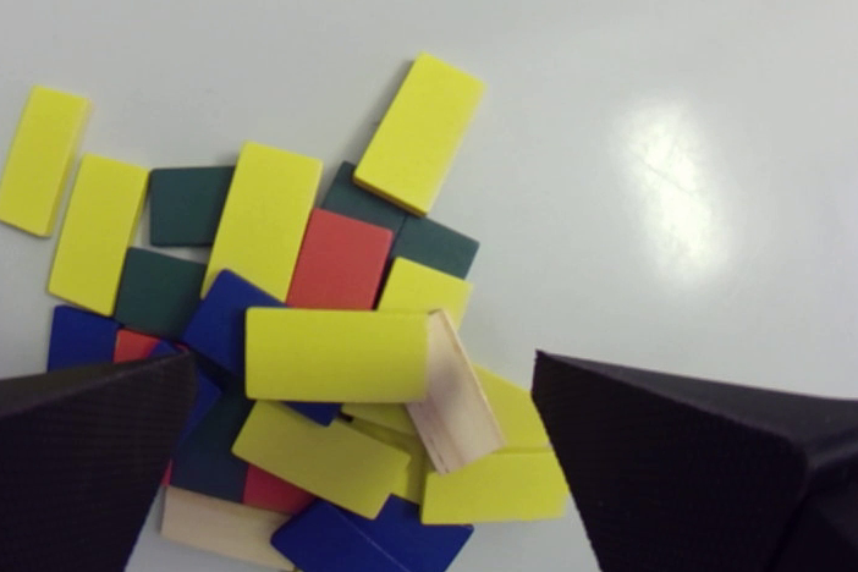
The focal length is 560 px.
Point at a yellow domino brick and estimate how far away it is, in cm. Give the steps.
Location: (414, 143)
Edges: (385, 115), (454, 150)
Apparent size = sqrt((454 - 385)^2 + (150 - 115)^2) = 77 px
True size: about 2.0 cm
Depth = focal length * true size / apparent size = 560 * 2.0 / 77 = 14.5 cm
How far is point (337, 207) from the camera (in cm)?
14.1
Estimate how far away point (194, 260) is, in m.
0.14
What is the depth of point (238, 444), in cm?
13.2
